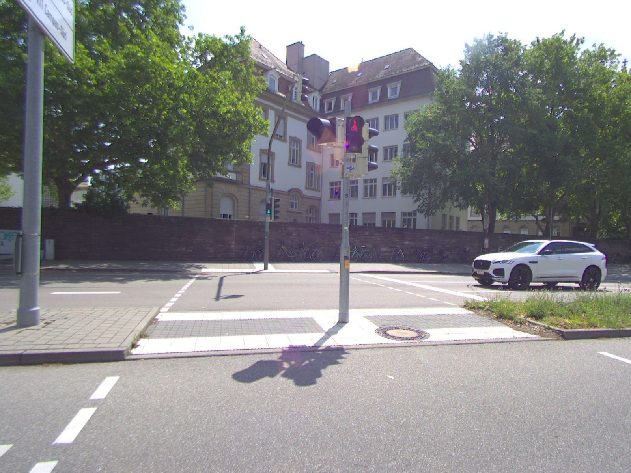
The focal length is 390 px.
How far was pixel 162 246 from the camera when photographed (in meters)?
20.8

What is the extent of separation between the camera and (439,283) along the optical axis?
41.4ft

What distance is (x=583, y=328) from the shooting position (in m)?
5.72

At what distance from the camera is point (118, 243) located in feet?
65.6

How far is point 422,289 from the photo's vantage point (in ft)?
34.8

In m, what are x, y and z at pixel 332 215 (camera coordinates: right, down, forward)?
(1.95, -2.37, 44.47)

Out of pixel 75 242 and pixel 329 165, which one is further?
pixel 329 165

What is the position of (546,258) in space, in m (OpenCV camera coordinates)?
(7.69, 0.70, 12.75)

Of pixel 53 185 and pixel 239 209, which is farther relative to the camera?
pixel 239 209

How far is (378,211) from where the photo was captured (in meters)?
40.4

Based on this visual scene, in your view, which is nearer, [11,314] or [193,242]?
[11,314]

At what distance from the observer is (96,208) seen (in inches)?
757

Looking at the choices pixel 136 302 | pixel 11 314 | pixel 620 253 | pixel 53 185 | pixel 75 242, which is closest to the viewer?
pixel 11 314

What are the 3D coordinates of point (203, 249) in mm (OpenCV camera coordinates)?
(-6147, 668, 21499)

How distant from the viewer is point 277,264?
20095 millimetres

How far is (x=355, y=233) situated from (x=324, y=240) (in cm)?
225

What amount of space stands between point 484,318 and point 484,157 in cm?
2482

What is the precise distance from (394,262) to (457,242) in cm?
757

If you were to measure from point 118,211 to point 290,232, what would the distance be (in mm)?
9156

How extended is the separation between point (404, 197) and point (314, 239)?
17.6 m

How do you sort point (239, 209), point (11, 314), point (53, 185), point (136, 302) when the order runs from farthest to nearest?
point (239, 209), point (53, 185), point (136, 302), point (11, 314)

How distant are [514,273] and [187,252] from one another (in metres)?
16.0

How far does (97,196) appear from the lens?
76.1 feet
